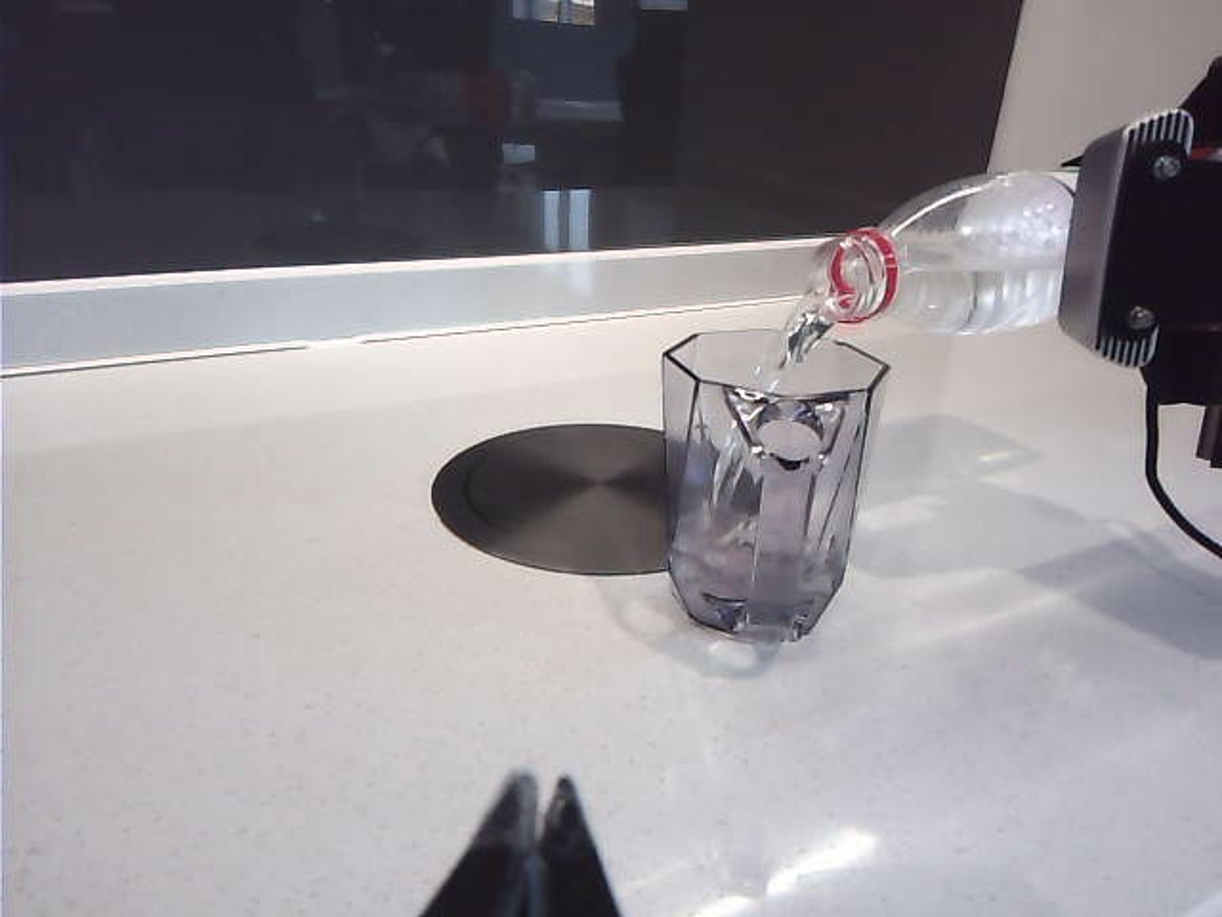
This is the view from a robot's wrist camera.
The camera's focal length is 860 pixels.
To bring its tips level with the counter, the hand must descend 124 mm.
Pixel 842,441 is 86 mm above the counter.
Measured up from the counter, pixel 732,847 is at 0 mm.
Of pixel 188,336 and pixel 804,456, pixel 188,336 is lower.
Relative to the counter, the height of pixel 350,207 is 98 mm.
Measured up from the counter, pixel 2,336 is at 26 mm.
